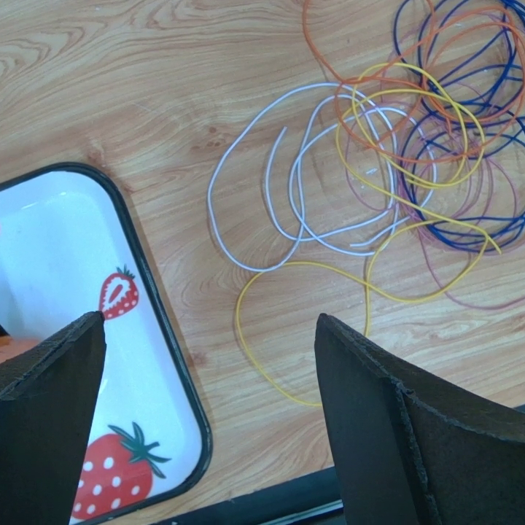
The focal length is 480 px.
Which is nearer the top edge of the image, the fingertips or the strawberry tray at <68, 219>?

the strawberry tray at <68, 219>

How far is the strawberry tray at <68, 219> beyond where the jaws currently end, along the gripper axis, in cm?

17.9 cm

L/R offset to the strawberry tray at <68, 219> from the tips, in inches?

4.4 in left

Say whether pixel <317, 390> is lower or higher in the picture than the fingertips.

lower

